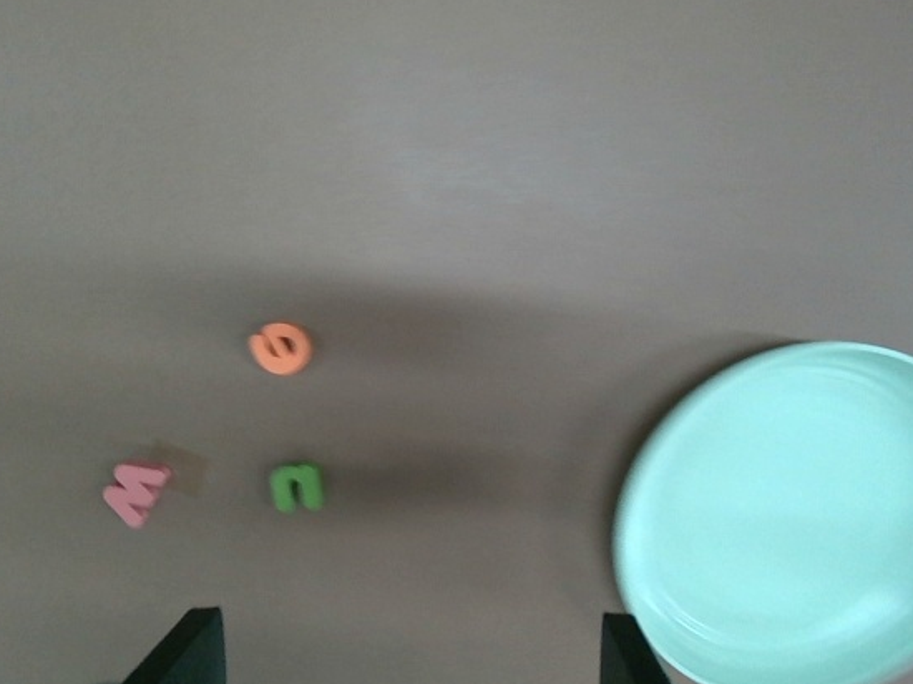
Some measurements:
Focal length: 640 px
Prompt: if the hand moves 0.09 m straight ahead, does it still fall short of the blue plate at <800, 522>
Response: Yes.

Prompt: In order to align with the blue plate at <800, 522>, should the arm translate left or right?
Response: right

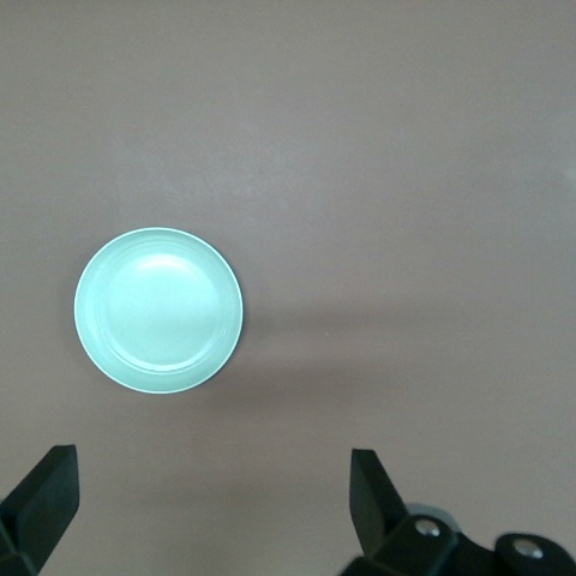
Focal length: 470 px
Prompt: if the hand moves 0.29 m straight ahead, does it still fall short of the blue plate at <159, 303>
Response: Yes.

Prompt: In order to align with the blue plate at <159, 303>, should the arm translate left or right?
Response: left

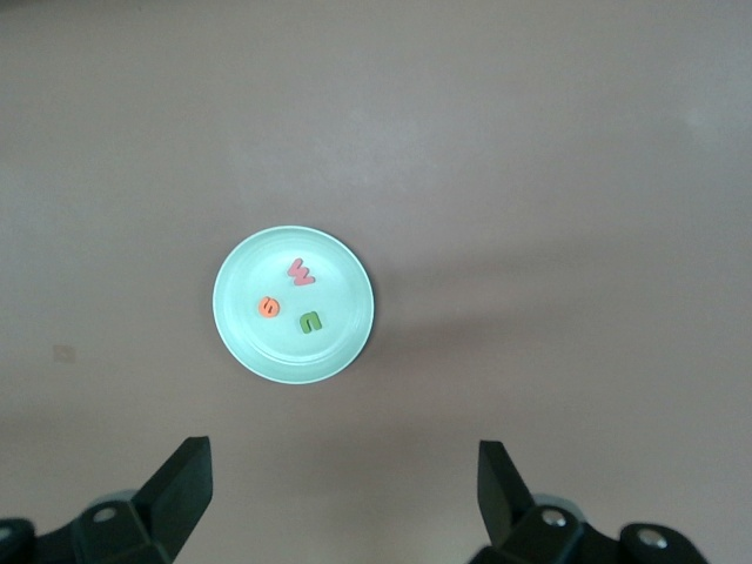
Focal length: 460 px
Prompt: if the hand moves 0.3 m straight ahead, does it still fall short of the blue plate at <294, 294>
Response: Yes.

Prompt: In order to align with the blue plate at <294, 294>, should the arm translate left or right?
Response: left

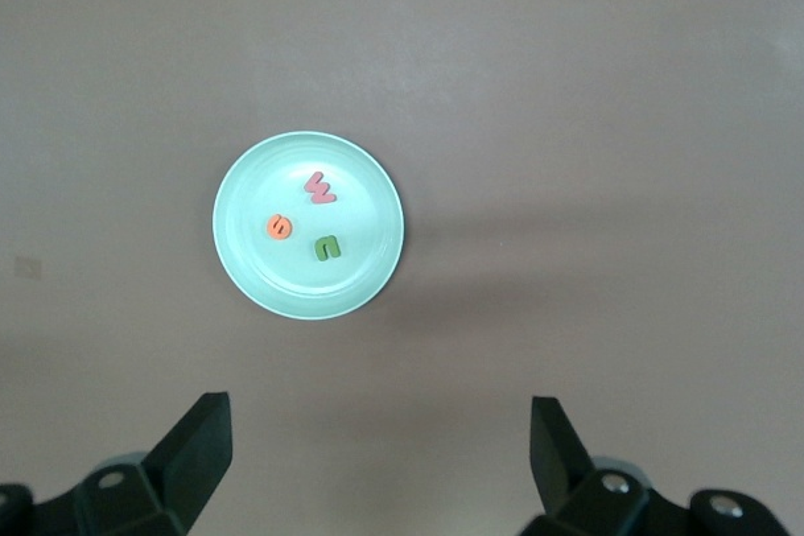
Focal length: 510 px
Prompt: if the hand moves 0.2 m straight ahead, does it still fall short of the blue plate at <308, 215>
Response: Yes.

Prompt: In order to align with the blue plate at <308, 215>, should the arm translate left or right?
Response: left

